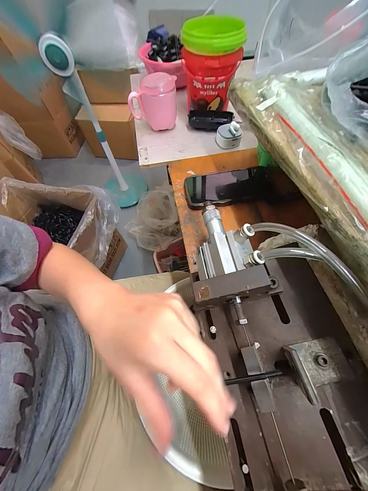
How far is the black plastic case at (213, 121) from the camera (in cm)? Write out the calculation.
Edge pixels: (188, 118), (232, 120)
True size ≈ 11.5 cm
Size in the image = √((232 - 188)² + (120 - 118)²) = 44 px
Focal length ≈ 180 px
Distance from the camera = focal length · true size / size in the image = 180 · 11.5 / 44 = 47.0 cm
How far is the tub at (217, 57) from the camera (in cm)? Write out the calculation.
Edge pixels: (214, 14), (214, 111)
True size ≈ 23.8 cm
Size in the image = 111 - 14 = 97 px
Distance from the camera = focal length · true size / size in the image = 180 · 23.8 / 97 = 44.2 cm
